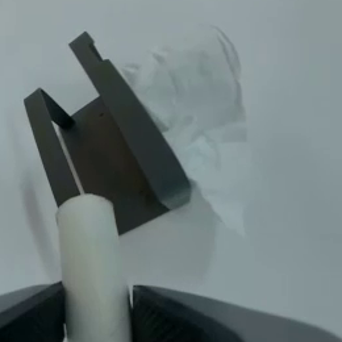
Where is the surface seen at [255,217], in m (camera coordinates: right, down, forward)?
(0.077, 0.040, 0.180)

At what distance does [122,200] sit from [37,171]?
0.413 ft

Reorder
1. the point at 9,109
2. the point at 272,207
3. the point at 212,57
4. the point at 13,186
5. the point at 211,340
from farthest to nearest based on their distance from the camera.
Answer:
the point at 9,109, the point at 13,186, the point at 272,207, the point at 212,57, the point at 211,340

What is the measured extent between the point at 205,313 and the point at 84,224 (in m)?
0.077

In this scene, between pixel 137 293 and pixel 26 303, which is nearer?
pixel 26 303

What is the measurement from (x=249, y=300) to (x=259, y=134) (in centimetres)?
15.0

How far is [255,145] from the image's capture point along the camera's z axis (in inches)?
7.70

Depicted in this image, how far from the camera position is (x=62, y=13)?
0.297m

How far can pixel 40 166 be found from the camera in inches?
8.48

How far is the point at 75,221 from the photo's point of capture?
102 mm

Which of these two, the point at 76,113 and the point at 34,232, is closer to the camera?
the point at 34,232

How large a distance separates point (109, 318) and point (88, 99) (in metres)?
0.240

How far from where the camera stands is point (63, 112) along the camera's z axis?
203 mm

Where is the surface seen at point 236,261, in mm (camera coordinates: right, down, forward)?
(61, 77, 172)

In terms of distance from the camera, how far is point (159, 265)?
176 mm

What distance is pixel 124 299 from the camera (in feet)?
0.327

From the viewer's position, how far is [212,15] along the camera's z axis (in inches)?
9.62
